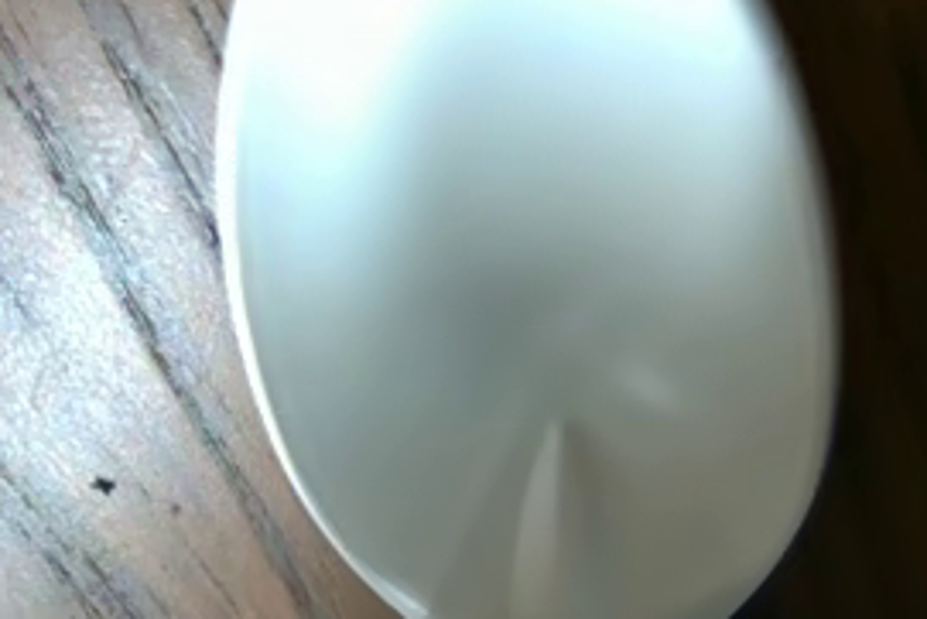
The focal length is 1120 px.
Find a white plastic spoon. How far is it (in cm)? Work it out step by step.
Location: (535, 244)
Edges: (260, 406), (837, 291)
Size in pixels = √((837 − 260)² + (406 − 291)²) = 588 px
Physical size ≈ 4.1 cm
Distance from the camera = focal length × physical size ÷ size in pixels = 1120 × 4.1 ÷ 588 = 7.8 cm
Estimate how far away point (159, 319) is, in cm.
8.0
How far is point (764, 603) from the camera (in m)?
0.090
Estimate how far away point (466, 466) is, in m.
0.081
